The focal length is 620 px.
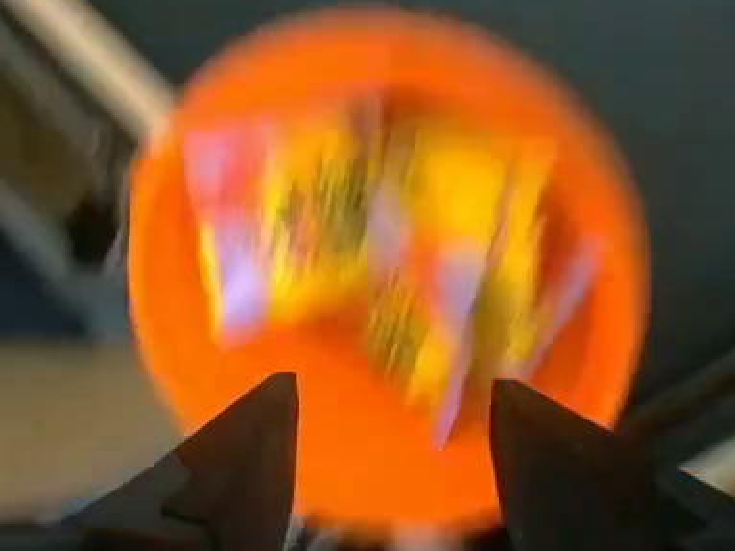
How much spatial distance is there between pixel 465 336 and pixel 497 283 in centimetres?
2.1

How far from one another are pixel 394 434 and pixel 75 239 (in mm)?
233

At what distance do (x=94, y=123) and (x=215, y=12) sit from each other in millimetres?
92

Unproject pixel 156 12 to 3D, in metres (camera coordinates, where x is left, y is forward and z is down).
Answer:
(0.099, 0.290, -0.123)

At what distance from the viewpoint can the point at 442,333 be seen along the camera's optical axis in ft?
0.67

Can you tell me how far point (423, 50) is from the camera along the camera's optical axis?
6.48 inches

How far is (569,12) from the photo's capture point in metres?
0.24

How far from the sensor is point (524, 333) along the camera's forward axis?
0.635 ft

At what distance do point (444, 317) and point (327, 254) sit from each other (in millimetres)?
46

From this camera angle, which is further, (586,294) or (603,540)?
(586,294)

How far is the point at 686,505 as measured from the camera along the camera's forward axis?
0.06 metres

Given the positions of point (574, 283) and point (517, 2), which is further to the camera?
point (517, 2)

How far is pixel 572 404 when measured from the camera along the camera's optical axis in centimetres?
17.9

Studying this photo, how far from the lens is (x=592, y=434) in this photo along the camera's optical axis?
0.263 feet

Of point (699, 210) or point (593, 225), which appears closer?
point (593, 225)

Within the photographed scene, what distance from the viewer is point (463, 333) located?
0.657 feet

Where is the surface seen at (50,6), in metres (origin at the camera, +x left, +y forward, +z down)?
(0.157, 0.304, -0.133)

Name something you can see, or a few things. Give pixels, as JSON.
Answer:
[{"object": "bucket", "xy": [377, 273]}]
